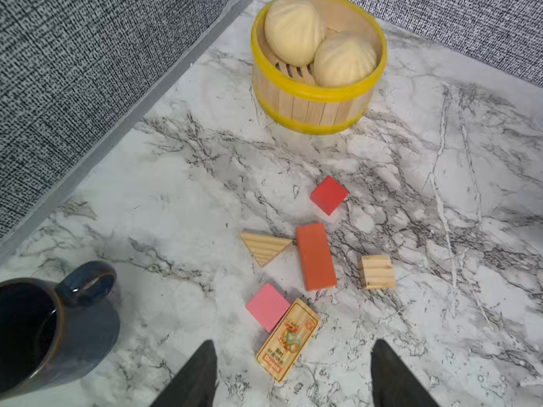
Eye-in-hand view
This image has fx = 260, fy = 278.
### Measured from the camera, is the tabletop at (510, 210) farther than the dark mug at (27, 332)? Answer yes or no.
yes

